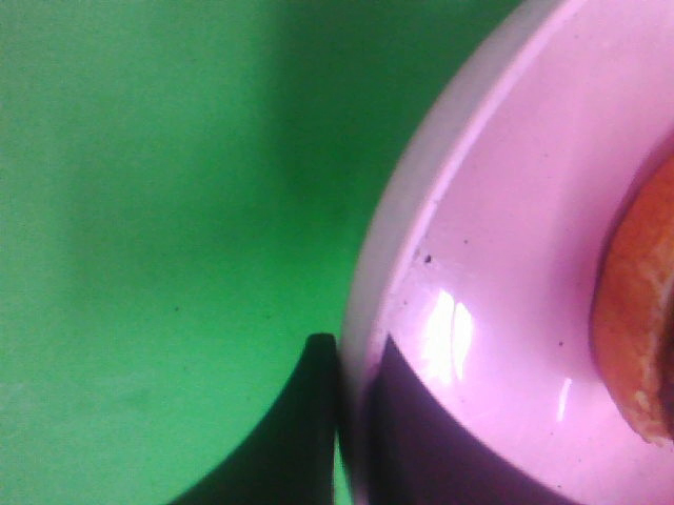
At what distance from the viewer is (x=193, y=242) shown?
0.519ft

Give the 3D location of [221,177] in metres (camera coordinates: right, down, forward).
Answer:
(-0.034, -0.016, 0.154)

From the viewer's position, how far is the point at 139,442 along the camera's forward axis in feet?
0.580

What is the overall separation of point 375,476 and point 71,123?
11.1 cm

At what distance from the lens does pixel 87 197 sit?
14.3 cm

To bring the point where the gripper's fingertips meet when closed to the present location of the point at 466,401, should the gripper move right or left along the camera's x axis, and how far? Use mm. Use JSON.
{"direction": "right", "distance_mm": 34}

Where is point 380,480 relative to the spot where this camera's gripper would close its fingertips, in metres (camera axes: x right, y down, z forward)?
(0.007, 0.009, -0.035)

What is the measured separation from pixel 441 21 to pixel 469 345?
3.83 inches

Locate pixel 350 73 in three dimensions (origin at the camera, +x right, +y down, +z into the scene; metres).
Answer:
(0.004, -0.048, 0.157)

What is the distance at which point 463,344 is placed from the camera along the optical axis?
0.456ft

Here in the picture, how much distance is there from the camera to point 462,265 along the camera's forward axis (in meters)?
0.134

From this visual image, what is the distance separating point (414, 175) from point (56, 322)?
0.117 meters

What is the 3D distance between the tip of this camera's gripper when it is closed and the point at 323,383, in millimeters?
29

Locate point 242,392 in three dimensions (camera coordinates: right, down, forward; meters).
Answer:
(-0.033, 0.055, 0.183)

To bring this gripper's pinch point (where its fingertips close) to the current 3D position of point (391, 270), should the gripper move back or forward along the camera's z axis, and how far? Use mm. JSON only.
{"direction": "back", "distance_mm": 31}

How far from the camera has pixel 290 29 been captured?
0.147 m

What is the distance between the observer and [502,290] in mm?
142

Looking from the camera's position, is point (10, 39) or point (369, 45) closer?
point (10, 39)

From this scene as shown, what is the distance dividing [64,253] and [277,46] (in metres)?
0.082

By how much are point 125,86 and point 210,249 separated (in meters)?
0.051

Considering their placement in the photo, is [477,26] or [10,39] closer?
[10,39]

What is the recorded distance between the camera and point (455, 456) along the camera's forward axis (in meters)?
0.073

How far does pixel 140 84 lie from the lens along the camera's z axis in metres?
0.139

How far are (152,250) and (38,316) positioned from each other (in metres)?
0.036
